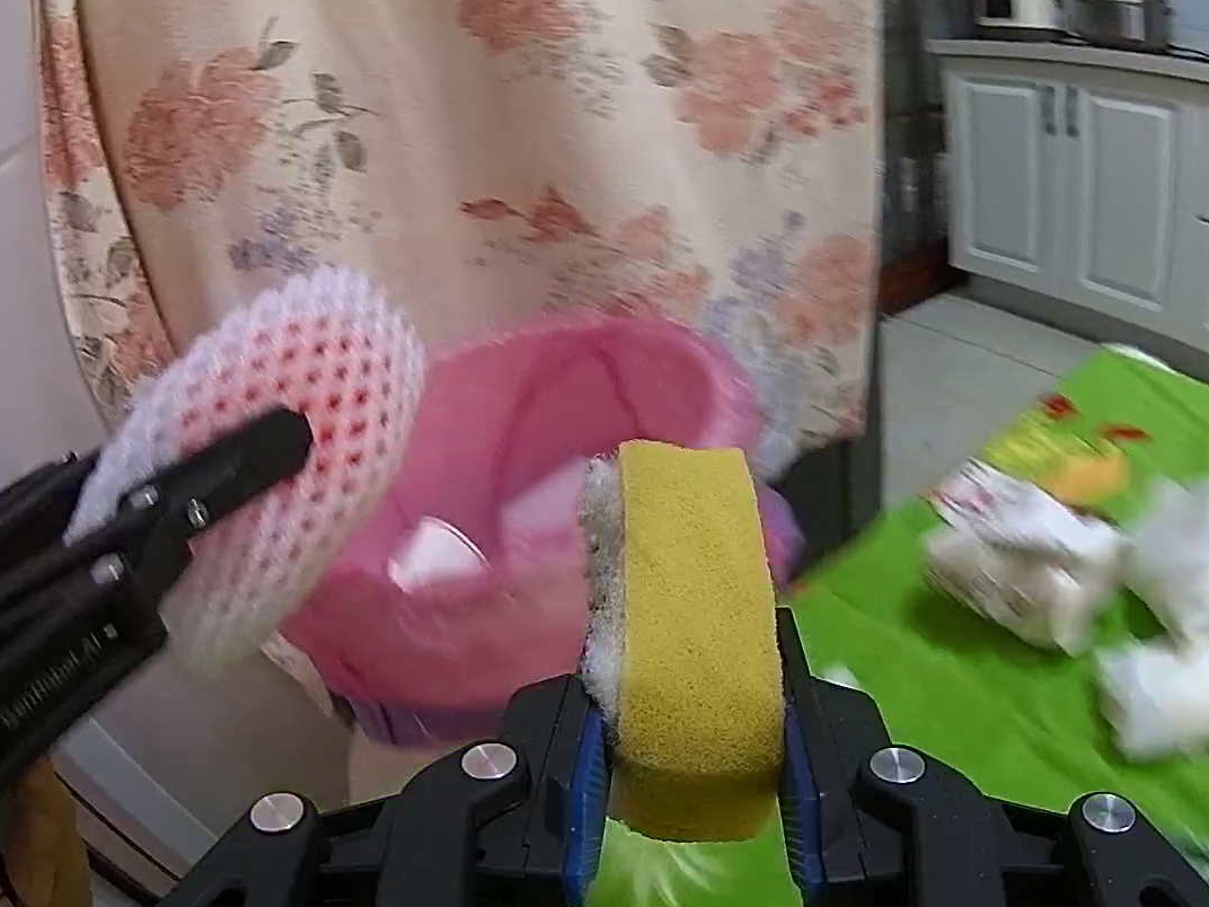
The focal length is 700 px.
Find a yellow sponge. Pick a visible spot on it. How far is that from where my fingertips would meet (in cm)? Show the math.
Where the fingertips would meet: at (695, 654), depth ≈ 12.9 cm
Yellow sponge: at (691, 621), depth ≈ 10.0 cm
Ahead = object depth − fingertip depth = 10.0 − 12.9 = -2.9 cm
Right of the fingertips ≈ -0.1 cm
Down from the fingertips ≈ -1.3 cm
Straight-line distance = √(ahead² + right² + down²) = √((-2.9)² + (-0.1)² + (-1.3)²) = 3.2 cm
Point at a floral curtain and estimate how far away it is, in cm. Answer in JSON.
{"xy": [460, 0], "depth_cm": 37.5}
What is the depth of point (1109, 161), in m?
1.35
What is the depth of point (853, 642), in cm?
27.1
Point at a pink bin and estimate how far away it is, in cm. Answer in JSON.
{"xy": [573, 440], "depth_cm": 43.9}
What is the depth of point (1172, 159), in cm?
120.1
